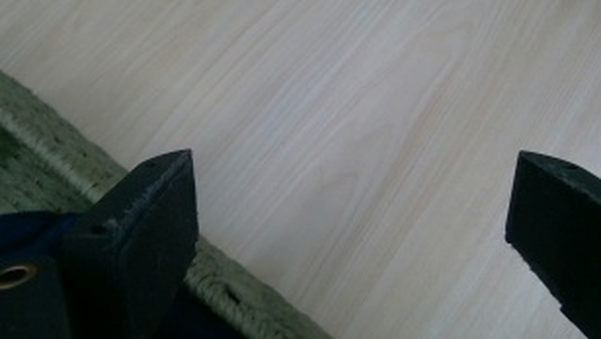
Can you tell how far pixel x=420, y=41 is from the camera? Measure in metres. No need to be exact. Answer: Its depth is about 0.30 meters.
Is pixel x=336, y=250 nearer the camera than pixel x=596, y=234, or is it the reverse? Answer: Pixel x=596, y=234, by the look of it.
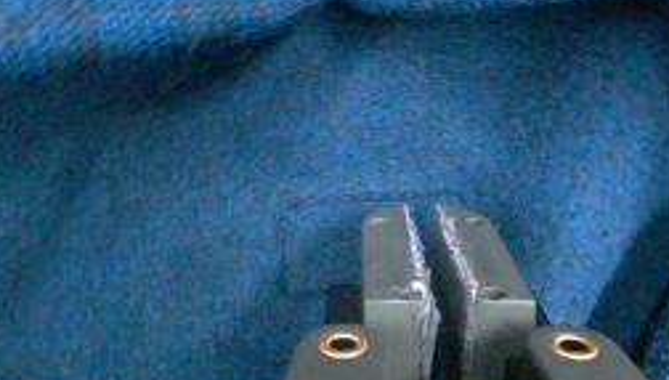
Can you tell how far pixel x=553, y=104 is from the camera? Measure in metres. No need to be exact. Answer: Its depth is about 0.12 meters.
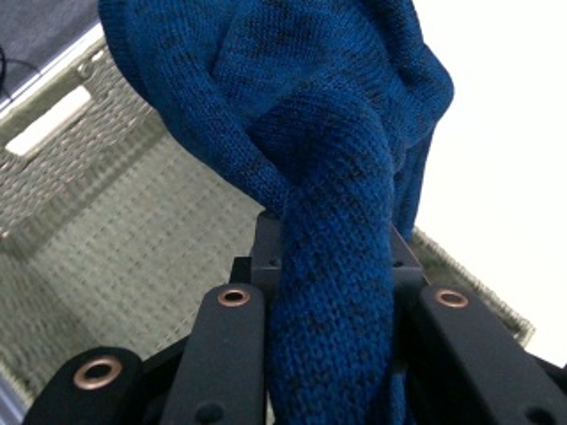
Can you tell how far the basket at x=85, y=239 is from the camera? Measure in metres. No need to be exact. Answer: Its depth is about 0.39 meters.
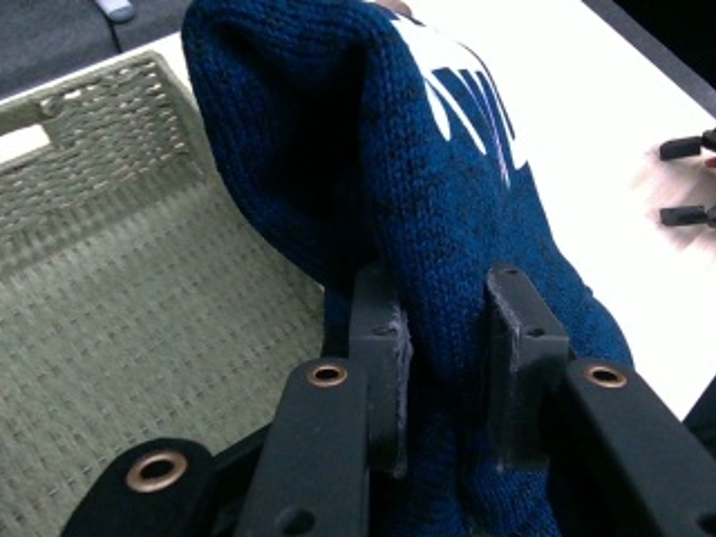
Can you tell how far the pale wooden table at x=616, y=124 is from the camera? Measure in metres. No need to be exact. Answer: Its depth is about 0.55 meters.
